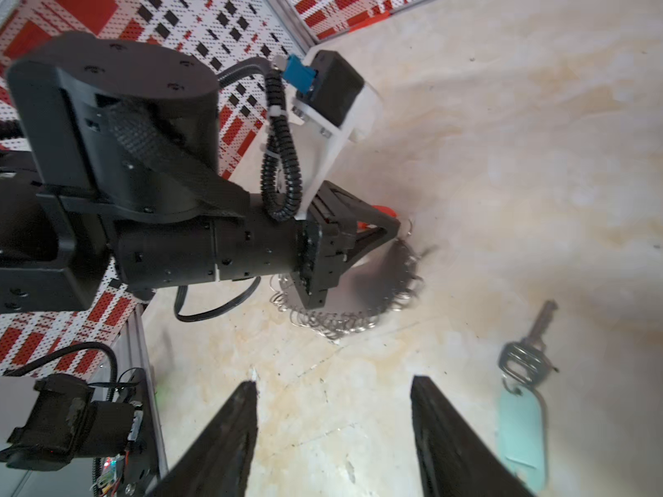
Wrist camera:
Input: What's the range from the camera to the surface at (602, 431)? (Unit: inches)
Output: 5.6 inches
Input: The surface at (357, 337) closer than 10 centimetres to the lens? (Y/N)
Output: N
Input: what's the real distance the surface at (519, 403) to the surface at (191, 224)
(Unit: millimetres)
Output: 217 millimetres
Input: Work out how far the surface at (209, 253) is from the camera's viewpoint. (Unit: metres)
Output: 0.168 metres
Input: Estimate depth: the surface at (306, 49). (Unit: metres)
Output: 0.707 metres
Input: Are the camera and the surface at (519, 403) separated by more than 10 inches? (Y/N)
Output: N
